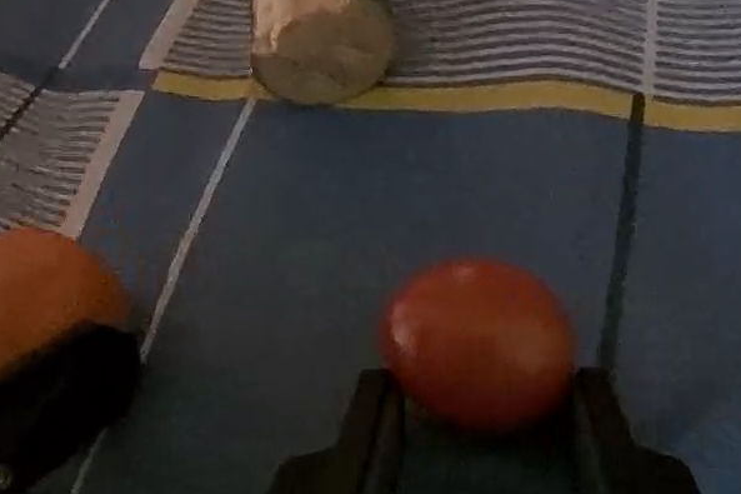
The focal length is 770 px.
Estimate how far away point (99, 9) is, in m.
0.22
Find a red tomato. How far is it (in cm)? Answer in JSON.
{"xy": [477, 342], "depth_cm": 11.4}
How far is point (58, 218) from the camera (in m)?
0.17
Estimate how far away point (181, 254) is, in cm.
15.9
